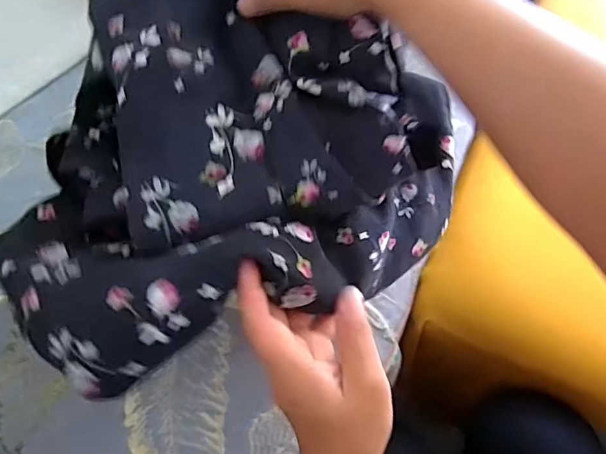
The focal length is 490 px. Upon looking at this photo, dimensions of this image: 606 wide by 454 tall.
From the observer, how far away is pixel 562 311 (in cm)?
44.2

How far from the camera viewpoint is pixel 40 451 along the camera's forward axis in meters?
0.451

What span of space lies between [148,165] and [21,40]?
0.446 m

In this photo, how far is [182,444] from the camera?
42.7 cm

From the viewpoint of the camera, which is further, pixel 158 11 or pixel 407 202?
pixel 407 202

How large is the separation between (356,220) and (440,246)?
0.684ft

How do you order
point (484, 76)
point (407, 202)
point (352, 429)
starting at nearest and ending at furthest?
point (484, 76) < point (352, 429) < point (407, 202)

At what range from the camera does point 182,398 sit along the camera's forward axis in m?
0.444

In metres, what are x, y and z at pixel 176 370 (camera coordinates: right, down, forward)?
(-0.104, 0.119, 0.453)

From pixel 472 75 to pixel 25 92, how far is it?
0.591 meters

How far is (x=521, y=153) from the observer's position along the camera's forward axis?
0.247 m

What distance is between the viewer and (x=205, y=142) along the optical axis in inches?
12.13

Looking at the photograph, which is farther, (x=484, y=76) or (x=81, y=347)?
(x=81, y=347)

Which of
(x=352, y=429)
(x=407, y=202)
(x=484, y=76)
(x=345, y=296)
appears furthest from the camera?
(x=407, y=202)

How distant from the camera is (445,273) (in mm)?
503

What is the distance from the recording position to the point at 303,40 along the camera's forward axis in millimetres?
316

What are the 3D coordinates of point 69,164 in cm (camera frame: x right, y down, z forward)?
(-15.1, -4.3, 34.1)

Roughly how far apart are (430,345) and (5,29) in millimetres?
609

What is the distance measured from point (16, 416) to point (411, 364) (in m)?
0.365

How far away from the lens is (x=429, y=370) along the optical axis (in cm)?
52.2

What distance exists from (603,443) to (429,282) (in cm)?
22.1

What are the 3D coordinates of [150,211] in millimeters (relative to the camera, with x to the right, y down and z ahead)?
(-90, -11, 311)
